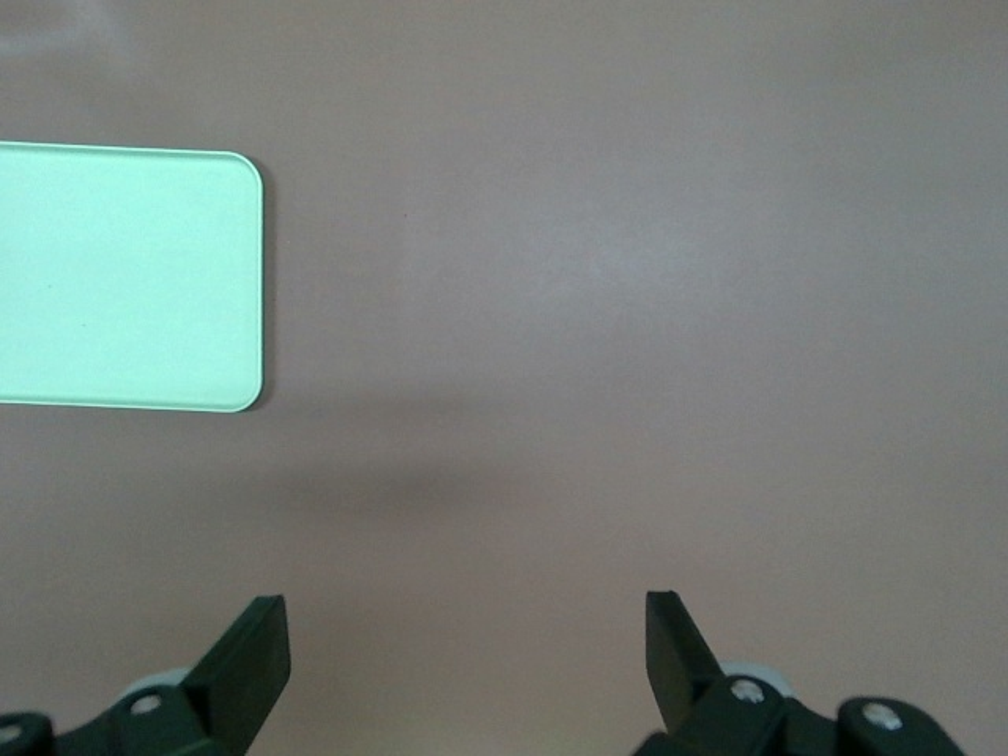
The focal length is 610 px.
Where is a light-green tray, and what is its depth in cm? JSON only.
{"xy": [131, 248], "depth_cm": 62.8}
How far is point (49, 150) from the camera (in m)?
0.617
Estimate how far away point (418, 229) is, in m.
0.627
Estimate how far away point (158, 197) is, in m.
0.622
